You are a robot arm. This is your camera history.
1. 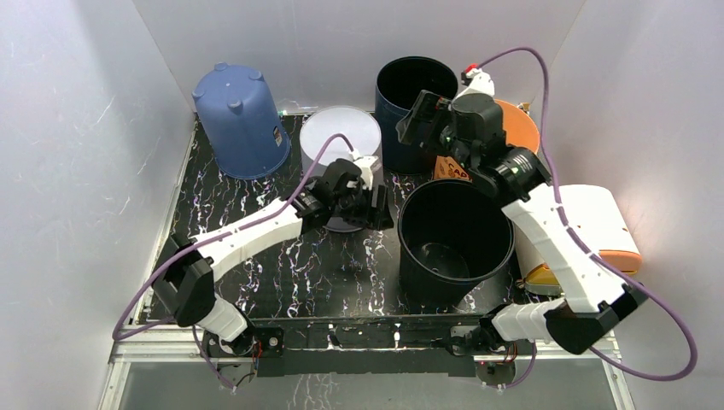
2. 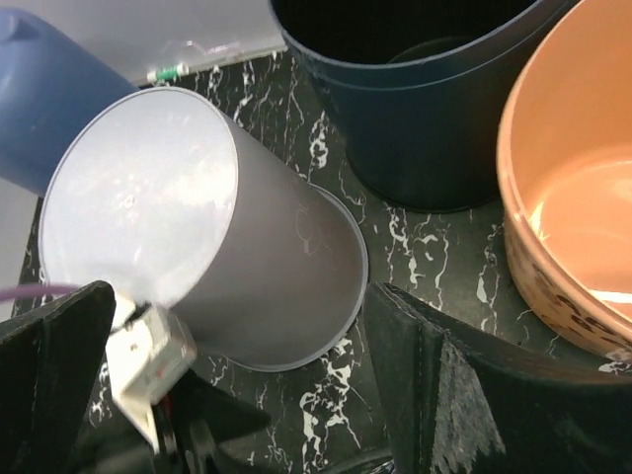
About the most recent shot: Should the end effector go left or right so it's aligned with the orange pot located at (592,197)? right
